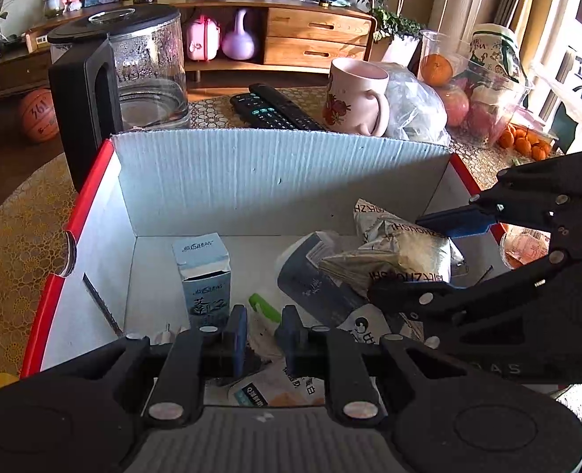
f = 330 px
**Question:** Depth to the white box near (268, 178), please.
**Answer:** 25.7 cm

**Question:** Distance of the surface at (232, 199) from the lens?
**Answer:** 26.7 cm

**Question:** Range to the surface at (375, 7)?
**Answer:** 137.8 cm

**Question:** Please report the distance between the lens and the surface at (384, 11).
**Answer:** 131.2 cm

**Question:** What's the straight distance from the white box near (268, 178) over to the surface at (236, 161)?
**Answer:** 3.0 cm

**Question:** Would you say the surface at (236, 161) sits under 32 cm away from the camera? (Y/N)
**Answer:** Y

